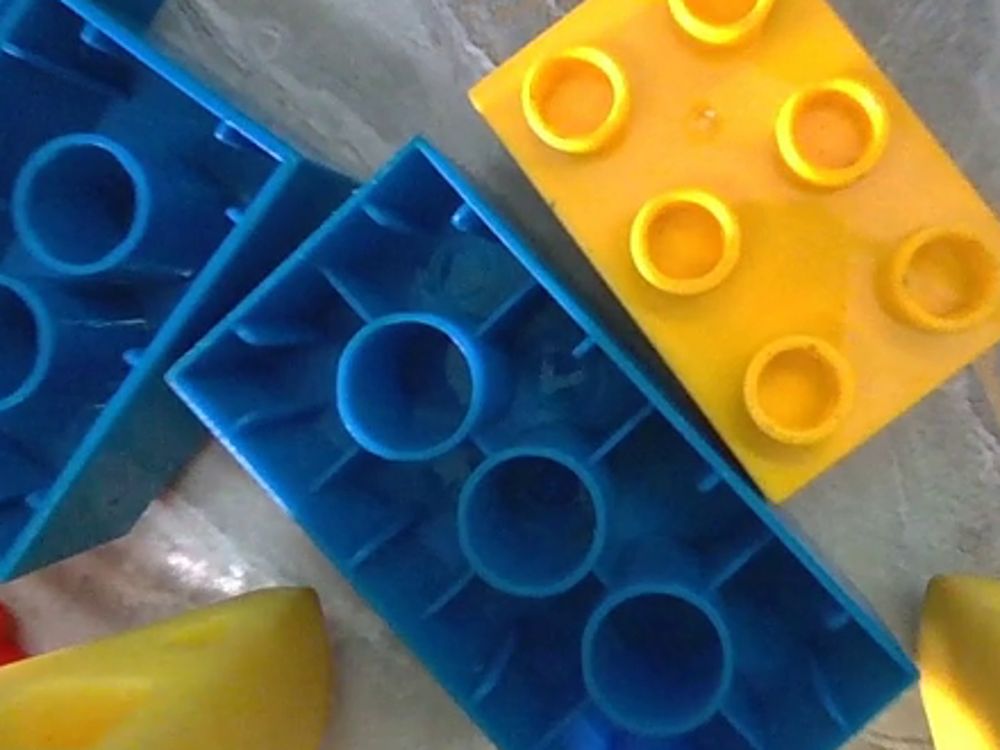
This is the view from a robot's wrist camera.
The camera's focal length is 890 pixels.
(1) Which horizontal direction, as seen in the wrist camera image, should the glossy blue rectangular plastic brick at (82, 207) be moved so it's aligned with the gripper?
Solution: right
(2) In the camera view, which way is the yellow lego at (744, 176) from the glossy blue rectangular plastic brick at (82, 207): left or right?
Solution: right
